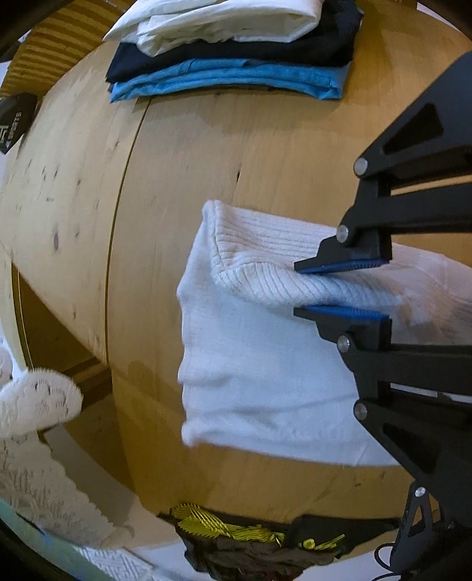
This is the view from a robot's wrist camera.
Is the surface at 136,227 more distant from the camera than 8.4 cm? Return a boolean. true
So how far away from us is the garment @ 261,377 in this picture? 14.3 cm
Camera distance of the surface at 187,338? 15.9 cm
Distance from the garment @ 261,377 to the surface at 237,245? 8.7 cm
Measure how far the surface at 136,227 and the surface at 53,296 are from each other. 26.4 cm
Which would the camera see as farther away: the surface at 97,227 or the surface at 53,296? the surface at 53,296
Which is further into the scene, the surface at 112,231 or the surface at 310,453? the surface at 112,231
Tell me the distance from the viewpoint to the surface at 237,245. 12.7 cm
